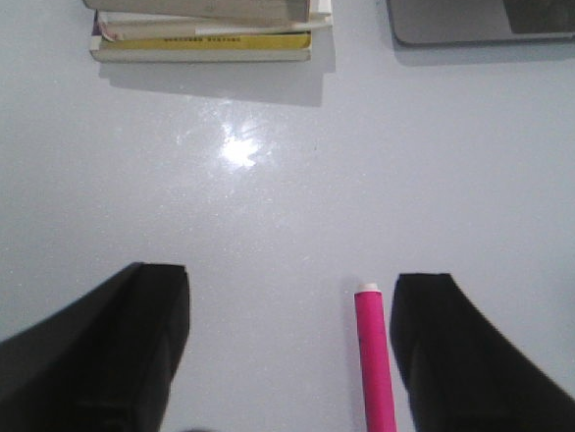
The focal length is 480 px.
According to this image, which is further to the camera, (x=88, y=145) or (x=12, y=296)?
(x=88, y=145)

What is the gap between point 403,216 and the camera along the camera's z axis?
30.6 centimetres

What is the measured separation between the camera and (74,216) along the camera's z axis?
307 millimetres

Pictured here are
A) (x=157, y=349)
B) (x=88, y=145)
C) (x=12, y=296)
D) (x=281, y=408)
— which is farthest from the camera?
(x=88, y=145)

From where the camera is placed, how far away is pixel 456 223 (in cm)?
30.4

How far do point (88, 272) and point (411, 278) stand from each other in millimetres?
238

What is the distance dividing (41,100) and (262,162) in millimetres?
159

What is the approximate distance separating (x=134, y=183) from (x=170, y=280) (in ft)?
0.73

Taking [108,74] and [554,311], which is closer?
[554,311]

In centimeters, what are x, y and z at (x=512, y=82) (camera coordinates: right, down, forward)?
(16.0, -9.5, 33.8)

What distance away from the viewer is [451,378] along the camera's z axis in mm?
79

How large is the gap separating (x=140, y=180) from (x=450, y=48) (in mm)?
240

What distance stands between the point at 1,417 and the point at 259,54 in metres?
0.31

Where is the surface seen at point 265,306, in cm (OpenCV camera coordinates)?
(-1.3, 5.4, 28.9)

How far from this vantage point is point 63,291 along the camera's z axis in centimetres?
29.2

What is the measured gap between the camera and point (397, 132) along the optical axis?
326 mm

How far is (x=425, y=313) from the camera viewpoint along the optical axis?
3.76 inches

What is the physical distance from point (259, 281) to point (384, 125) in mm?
136

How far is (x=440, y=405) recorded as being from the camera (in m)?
0.08

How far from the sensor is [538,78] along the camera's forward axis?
0.34m

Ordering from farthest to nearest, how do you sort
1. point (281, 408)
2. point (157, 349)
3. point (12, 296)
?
point (12, 296)
point (281, 408)
point (157, 349)

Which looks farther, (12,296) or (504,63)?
(504,63)

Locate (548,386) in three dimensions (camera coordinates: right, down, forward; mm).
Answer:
(41, 26, 76)
